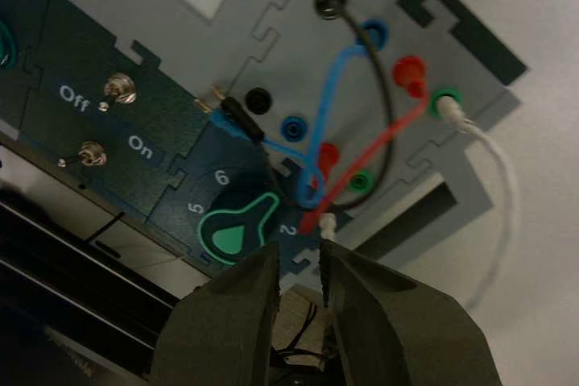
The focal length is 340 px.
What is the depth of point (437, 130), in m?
0.16
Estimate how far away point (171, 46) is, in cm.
17.1
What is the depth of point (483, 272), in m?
0.30
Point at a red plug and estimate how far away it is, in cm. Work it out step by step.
Location: (410, 67)
Opposite edges: (393, 78), (424, 77)
Span in the image = sqrt((424 - 393)^2 + (78 - 77)^2) = 31 px
Real span: about 1.3 cm
Distance = focal length * real span / span in the image = 340 * 1.3 / 31 = 14.3 cm
